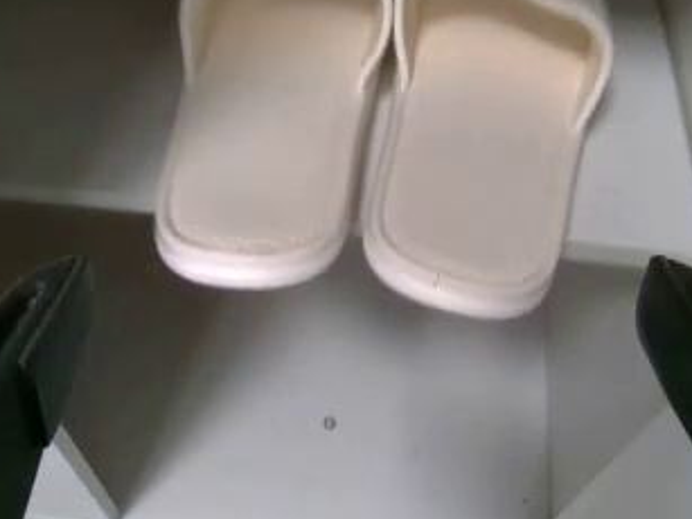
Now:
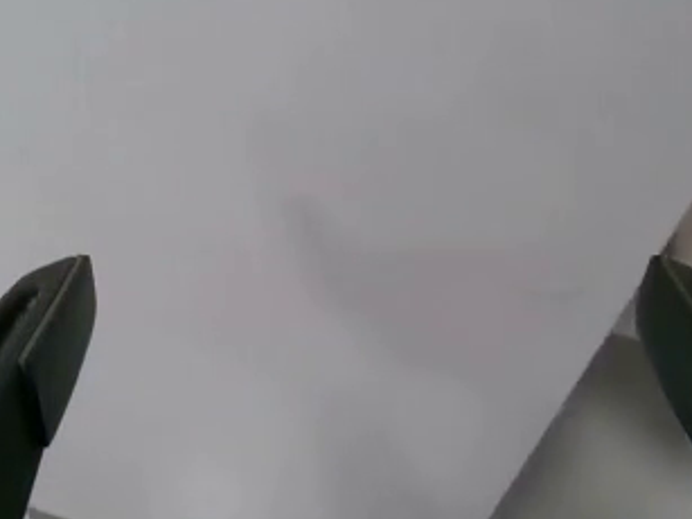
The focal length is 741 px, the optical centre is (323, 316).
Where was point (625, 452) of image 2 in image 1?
[337, 335]
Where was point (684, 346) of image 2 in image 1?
on the gripper
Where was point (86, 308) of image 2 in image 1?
on the gripper
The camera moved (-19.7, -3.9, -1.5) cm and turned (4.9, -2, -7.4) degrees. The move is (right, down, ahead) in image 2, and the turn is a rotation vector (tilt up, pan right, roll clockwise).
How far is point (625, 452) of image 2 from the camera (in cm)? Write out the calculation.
In image 1: (337, 335)
Lens distortion: small
Without the rotation = (337, 335) rotated by (-4.9, 2, 7.4) degrees = (356, 402)
Parallax in x = 356 - 625 = -269 px
Pixels from centre = 356 - 323 = 33 px
Depth = (focal length * move right - pixels from centre * move ahead) / parallax = (741 * (-19.7) - 33 * (-1.5)) / (-269) = (-14597.7 - (-49.5)) / (-269) = -14548.2 / (-269) = 54.1 cm
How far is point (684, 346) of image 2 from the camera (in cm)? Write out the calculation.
In image 1: it moves with the camera, so can't triangulate
Estimated depth: about 12.0 cm
